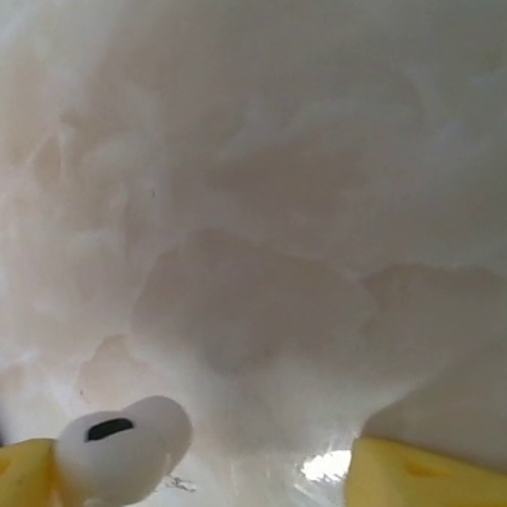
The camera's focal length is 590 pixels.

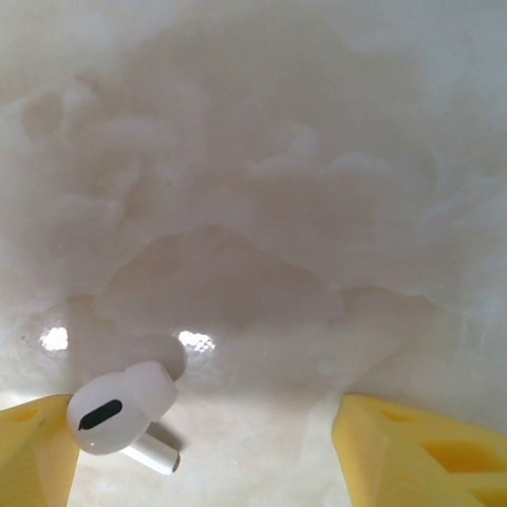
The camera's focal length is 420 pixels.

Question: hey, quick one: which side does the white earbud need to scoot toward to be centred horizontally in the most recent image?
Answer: right

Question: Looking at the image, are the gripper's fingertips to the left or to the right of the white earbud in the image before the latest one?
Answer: right

